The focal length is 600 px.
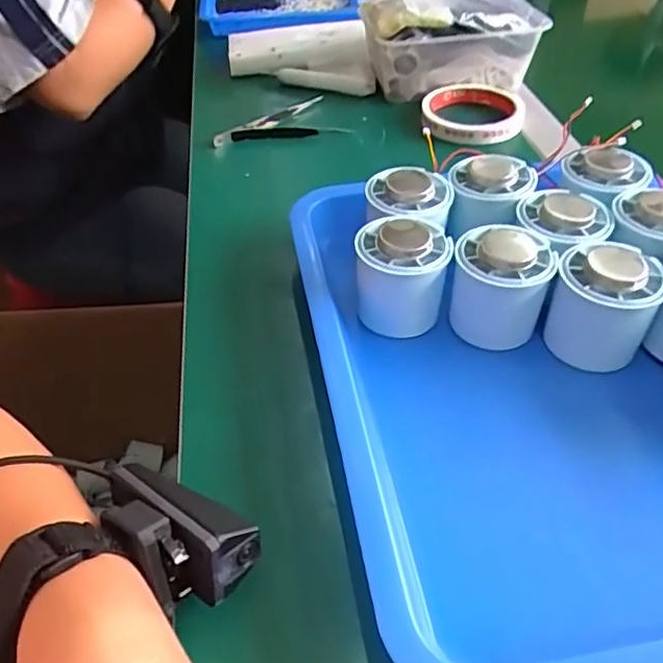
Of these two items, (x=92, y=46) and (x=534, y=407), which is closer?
(x=534, y=407)

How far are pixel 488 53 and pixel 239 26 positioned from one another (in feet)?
1.016

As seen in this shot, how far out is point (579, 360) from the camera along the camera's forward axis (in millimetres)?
344

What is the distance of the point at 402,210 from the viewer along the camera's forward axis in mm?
363

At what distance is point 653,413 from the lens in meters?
0.331

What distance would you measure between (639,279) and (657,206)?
0.065m

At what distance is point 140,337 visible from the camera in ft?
2.599

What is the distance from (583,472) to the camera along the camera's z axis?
13.50 inches

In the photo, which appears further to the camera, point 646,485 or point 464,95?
point 464,95

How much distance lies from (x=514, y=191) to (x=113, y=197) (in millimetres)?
650

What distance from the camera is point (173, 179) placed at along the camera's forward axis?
93.1cm

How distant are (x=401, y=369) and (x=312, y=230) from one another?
0.114 m

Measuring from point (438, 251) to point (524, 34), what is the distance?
13.37 inches

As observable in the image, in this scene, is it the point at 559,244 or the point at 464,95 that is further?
the point at 464,95

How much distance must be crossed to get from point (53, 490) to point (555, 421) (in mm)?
271

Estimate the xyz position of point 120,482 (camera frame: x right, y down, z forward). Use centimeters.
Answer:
(-9.1, 6.5, 25.6)

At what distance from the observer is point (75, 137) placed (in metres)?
0.774

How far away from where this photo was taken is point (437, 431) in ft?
1.229

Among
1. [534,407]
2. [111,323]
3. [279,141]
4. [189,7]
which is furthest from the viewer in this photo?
[111,323]

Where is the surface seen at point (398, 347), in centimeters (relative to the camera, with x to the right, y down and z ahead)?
(4.1, 1.0, 36.8)

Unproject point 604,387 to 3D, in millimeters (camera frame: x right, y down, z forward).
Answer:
(156, 32, 342)

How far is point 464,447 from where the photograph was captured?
0.370 meters

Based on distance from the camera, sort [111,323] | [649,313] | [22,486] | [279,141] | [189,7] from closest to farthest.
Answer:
1. [22,486]
2. [649,313]
3. [279,141]
4. [189,7]
5. [111,323]
